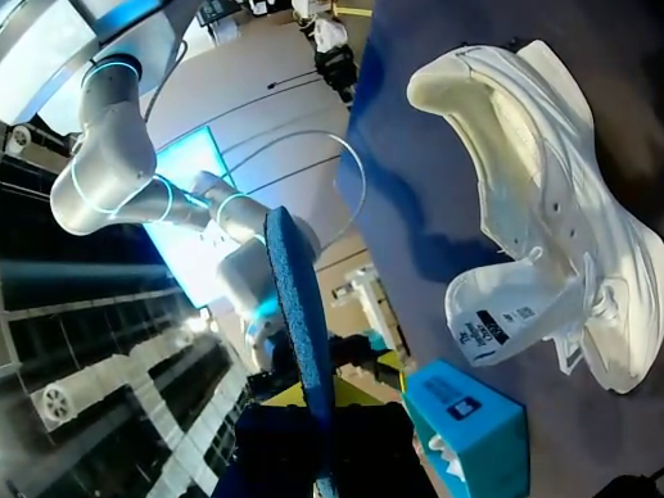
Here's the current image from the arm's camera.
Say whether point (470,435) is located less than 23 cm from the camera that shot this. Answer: no
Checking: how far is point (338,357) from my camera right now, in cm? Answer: 26.7
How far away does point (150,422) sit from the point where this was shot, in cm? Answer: 335.6
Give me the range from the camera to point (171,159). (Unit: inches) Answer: 53.6
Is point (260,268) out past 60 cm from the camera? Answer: no
